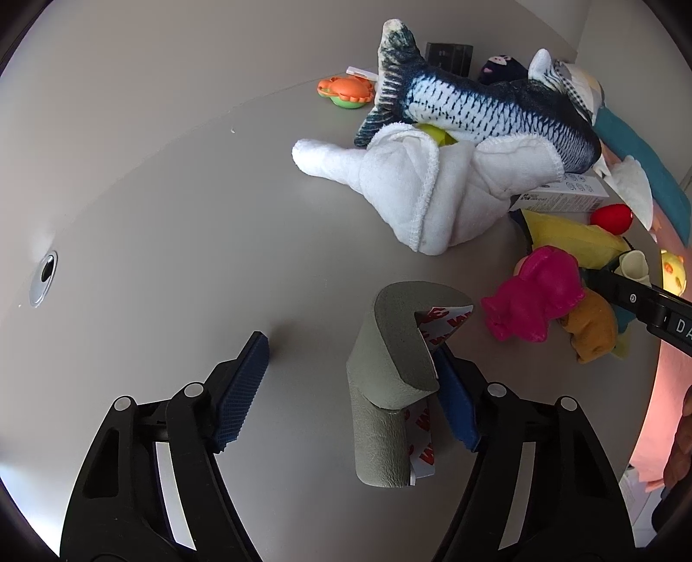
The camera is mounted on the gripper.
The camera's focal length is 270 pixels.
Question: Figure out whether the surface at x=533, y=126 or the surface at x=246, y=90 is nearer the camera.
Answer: The surface at x=533, y=126

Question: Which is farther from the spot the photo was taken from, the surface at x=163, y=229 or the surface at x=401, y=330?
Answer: The surface at x=163, y=229

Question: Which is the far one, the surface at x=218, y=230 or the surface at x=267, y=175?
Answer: The surface at x=267, y=175

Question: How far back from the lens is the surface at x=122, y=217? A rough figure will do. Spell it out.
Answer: One hundred sixty-three millimetres

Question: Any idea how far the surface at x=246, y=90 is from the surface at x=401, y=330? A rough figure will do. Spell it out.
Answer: Two hundred ninety-six millimetres

